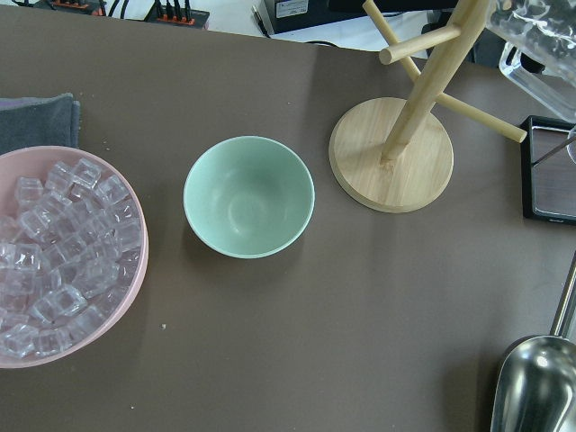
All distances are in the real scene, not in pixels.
Between the spot at (208, 42) and the spot at (106, 227), the distance is 29.2 cm.
Looking through the camera, the spot at (106, 227) is about 40.1 cm away.
Comparing the spot at (427, 259) with the spot at (208, 42), the object at greater depth is the spot at (208, 42).
The spot at (290, 127) lies at a distance from the spot at (390, 174) of about 13.5 cm.
